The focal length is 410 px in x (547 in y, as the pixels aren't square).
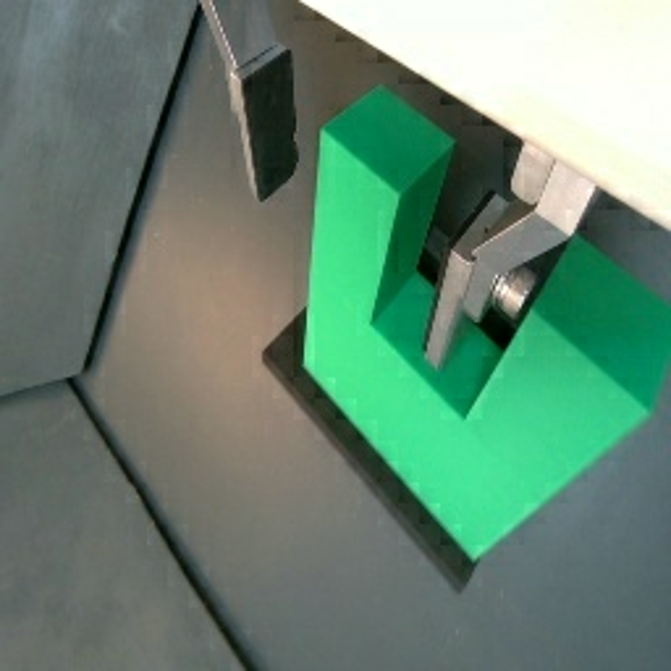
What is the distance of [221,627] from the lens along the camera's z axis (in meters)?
0.276

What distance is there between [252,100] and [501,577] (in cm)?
19.1

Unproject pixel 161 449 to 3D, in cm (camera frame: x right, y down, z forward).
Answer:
(-12.0, 6.2, 29.3)

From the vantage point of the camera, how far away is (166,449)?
291 mm

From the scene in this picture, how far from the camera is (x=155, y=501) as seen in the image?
0.979 ft

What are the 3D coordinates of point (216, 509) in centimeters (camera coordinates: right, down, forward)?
(-7.5, 8.8, 27.2)

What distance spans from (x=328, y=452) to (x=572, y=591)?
0.126 metres

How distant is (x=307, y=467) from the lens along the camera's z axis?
23.9 cm

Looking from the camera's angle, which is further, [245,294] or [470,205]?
[245,294]

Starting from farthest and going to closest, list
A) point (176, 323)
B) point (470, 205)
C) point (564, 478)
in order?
1. point (176, 323)
2. point (470, 205)
3. point (564, 478)

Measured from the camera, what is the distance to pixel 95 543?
283 mm

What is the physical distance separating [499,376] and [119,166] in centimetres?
26.2

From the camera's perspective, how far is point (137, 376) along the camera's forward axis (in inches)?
11.82

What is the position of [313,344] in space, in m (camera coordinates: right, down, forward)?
(-0.007, 0.003, 0.185)

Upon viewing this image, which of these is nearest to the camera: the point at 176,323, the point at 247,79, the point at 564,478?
the point at 564,478

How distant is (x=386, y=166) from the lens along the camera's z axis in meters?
0.117

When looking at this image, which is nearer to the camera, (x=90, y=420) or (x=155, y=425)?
(x=155, y=425)

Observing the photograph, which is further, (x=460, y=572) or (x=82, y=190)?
(x=82, y=190)

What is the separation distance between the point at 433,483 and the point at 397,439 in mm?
20

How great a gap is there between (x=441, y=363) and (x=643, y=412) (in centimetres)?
5.7

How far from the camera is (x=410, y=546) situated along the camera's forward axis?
0.701ft

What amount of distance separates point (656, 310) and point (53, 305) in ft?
1.124

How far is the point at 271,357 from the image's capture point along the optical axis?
203 mm
